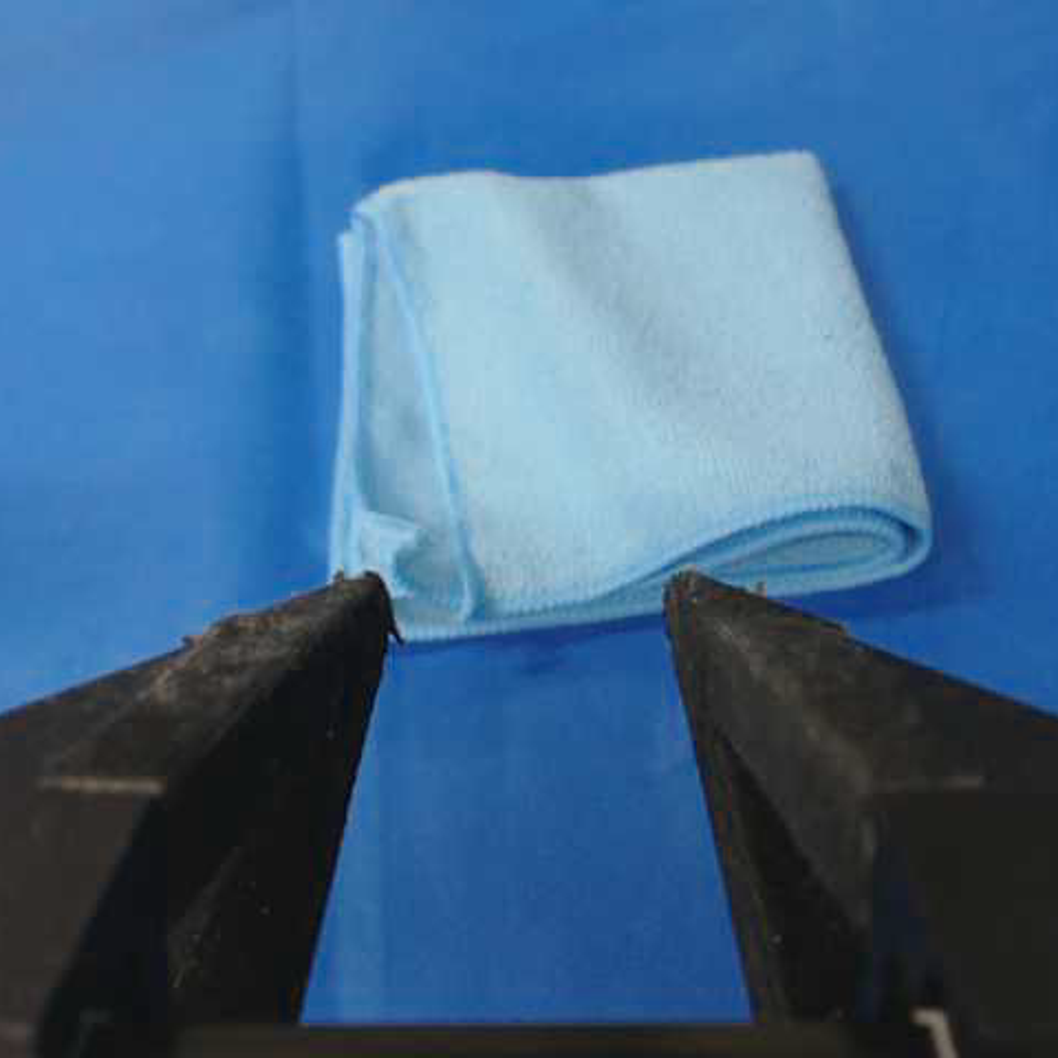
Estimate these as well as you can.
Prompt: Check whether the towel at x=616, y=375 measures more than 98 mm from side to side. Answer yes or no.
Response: Yes

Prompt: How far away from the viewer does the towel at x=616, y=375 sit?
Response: Approximately 383 mm

